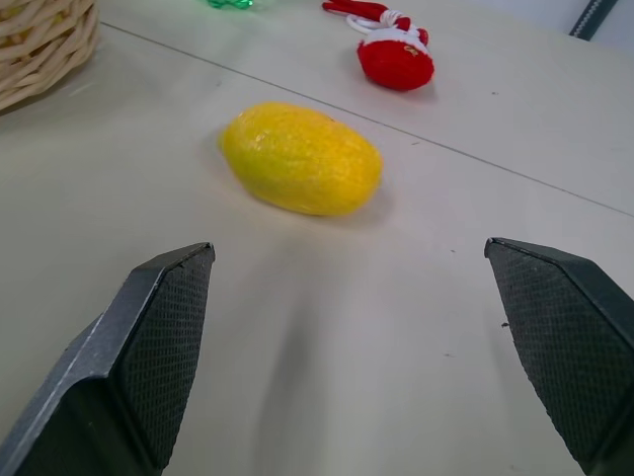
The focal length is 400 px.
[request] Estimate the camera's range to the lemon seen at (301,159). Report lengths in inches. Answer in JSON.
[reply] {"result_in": 7.0}
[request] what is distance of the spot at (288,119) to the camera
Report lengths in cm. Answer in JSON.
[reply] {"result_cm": 18.4}
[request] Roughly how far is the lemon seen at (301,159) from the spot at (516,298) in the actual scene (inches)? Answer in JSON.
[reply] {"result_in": 4.4}
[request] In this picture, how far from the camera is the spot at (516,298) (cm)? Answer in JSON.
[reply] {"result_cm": 8.9}
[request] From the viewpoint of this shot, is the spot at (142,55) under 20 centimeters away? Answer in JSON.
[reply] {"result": false}
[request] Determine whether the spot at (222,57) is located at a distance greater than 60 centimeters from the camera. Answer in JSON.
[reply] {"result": false}
